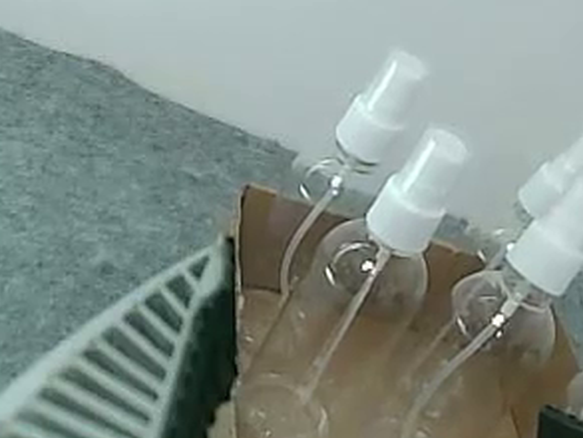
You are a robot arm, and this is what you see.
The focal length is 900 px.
The spot at pixel (x=518, y=243) vs the spot at pixel (x=534, y=156), which is nearer the lens?

The spot at pixel (x=518, y=243)

Estimate the distance from the camera to the spot at pixel (x=90, y=32). Answer in mm. A rough figure will do. Spell it out.

Five hundred twenty-two millimetres

How far is the spot at pixel (x=538, y=259) from where the picture was taken (mm)? A rough figure will do. Spell it out.

Three hundred nine millimetres

From the camera's point of view, is the spot at pixel (x=271, y=36) more than 1000 millimetres away?

No

